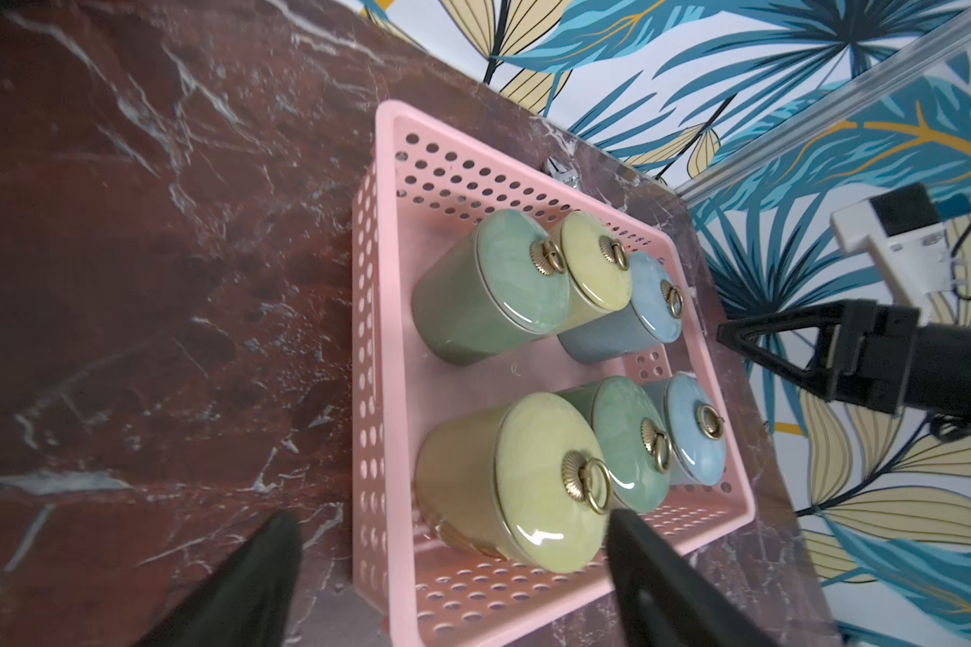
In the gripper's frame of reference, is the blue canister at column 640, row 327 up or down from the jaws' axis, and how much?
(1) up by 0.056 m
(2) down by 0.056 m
2
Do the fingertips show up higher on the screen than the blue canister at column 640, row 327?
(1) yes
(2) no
2
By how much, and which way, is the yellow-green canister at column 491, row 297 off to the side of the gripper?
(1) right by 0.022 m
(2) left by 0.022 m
1
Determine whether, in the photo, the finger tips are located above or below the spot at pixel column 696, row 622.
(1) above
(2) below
1
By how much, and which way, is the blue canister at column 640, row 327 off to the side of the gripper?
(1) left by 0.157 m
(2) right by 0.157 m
2
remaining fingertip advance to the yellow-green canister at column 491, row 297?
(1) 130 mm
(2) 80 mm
1
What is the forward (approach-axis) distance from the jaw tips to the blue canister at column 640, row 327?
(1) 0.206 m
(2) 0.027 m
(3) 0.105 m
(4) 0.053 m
1
